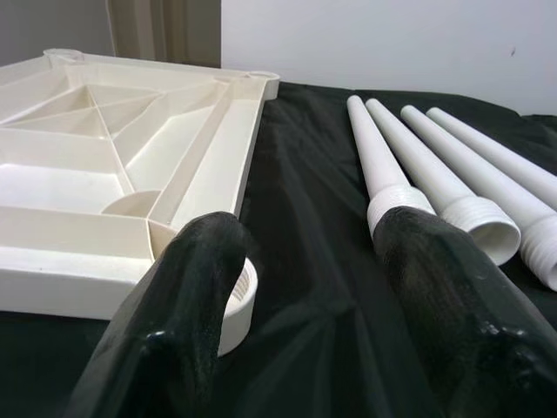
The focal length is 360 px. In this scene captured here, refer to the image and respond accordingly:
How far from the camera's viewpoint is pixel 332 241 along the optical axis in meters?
0.252

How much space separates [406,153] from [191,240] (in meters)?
0.321

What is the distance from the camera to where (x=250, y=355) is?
0.170 m

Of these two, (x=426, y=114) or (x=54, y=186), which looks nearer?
(x=54, y=186)

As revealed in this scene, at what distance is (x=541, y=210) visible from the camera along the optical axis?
0.246 meters

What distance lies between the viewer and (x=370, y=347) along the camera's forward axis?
176 millimetres

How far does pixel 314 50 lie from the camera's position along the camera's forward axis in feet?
1.981

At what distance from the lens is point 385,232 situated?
9.3 cm

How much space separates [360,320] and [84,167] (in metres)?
0.237

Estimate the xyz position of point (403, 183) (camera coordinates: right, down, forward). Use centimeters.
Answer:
(9.9, -2.0, 28.1)

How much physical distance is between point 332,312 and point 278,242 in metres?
0.068

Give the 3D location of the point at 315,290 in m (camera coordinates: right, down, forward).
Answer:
(0.021, 0.049, 0.208)

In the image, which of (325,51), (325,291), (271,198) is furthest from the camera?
(325,51)

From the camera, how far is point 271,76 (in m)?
0.546

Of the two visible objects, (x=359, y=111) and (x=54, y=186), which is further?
(x=359, y=111)

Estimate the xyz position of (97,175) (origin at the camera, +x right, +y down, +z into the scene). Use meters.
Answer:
(-0.145, -0.026, 0.277)

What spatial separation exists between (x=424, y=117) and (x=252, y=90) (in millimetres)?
231

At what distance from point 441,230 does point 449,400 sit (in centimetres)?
3.3

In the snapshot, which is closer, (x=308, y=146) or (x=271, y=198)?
(x=271, y=198)

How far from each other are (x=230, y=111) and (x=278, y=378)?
1.109 ft

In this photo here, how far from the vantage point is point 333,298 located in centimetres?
20.4

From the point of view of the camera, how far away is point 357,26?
1.935ft

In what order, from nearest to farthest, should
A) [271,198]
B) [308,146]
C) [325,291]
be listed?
[325,291]
[271,198]
[308,146]
